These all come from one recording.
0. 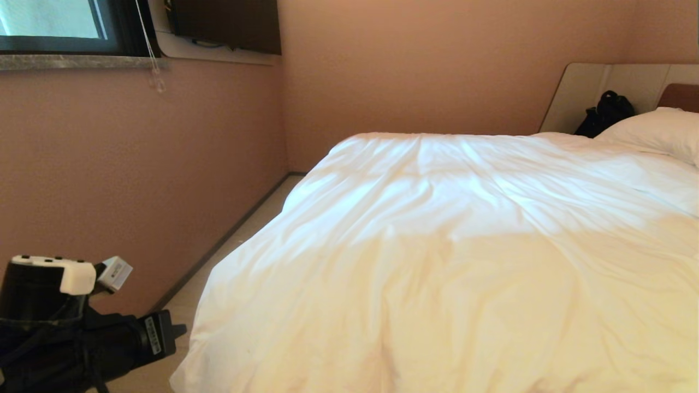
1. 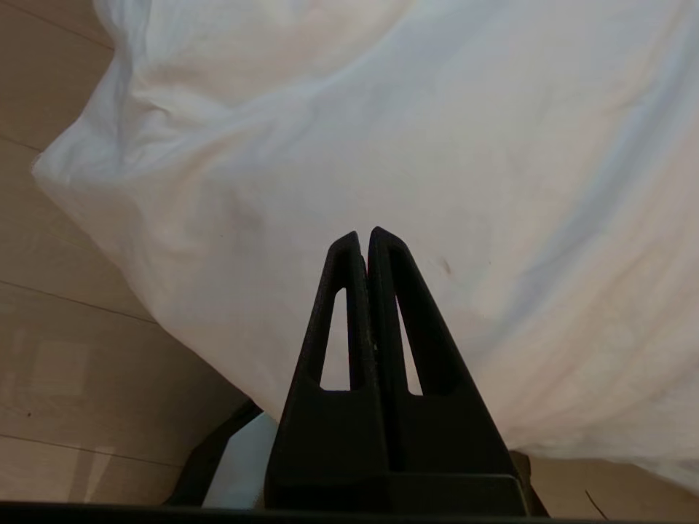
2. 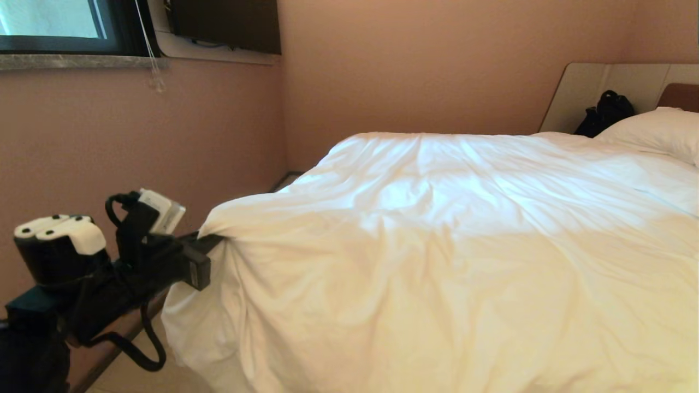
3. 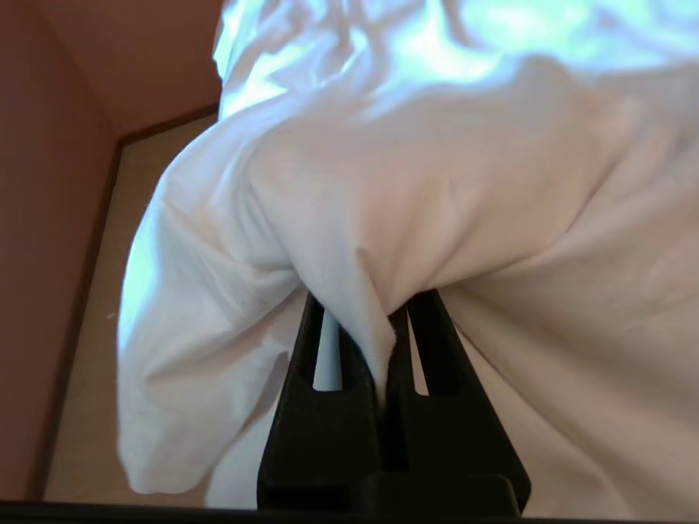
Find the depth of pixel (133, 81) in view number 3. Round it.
79 inches.

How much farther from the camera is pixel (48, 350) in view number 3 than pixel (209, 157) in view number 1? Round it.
36 inches.

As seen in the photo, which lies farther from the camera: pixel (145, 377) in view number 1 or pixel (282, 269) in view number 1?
Pixel (145, 377) in view number 1.

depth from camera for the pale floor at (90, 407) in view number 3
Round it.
43 inches.

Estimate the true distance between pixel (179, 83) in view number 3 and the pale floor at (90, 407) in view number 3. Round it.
59 inches.

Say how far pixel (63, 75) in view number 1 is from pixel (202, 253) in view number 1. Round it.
24 inches.

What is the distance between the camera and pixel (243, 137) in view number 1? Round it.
9 inches.

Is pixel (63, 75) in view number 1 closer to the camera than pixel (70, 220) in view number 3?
Yes.

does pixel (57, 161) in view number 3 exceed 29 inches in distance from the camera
Yes.

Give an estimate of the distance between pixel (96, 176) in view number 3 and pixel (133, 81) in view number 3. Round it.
20 inches.

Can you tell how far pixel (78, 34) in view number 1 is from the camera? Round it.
28 inches.

